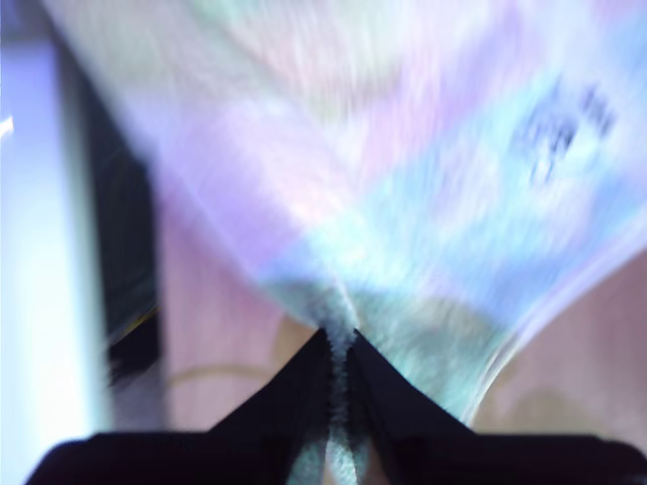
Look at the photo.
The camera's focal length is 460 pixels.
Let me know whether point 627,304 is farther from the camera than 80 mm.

Yes.

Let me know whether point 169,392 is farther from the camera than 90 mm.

Yes.

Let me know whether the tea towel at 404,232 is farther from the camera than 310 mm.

No.

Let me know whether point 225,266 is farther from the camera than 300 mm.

No.

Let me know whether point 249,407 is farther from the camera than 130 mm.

No.

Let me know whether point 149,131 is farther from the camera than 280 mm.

No.

